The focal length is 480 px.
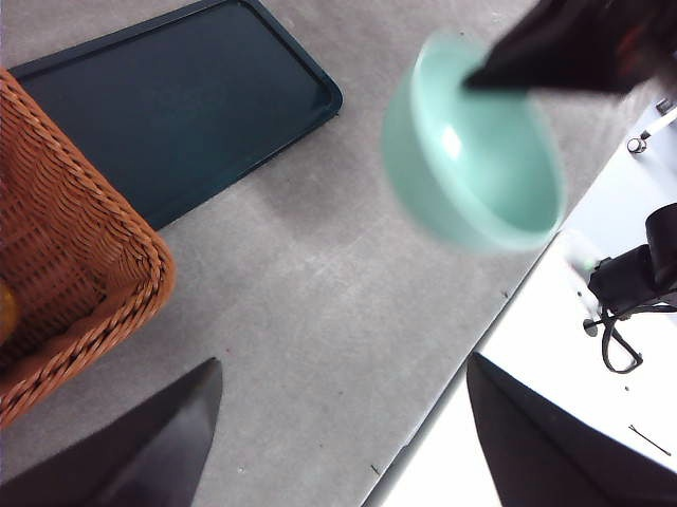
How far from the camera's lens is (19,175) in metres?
0.318

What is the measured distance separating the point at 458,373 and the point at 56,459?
38.3 cm

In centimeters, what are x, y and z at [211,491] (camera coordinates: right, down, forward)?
(-8.7, 15.4, 31.2)

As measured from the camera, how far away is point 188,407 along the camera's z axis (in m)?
0.099

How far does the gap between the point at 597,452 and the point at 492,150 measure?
11.68 inches

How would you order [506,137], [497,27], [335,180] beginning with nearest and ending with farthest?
[506,137], [335,180], [497,27]

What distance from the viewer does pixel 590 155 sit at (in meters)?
0.638

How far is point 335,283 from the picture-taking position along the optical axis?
0.408 meters

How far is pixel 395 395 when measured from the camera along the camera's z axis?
39.0cm

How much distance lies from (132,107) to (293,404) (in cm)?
26.9

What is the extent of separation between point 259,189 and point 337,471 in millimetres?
233

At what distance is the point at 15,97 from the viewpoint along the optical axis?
0.971 ft

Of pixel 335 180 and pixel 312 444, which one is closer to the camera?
pixel 312 444

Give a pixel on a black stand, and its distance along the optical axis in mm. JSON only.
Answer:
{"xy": [624, 290], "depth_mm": 491}

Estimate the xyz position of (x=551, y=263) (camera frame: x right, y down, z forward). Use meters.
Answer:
(0.222, 0.010, 0.523)

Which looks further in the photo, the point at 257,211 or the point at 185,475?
the point at 257,211

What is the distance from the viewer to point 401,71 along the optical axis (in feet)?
1.811

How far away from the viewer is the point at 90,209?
0.983 feet
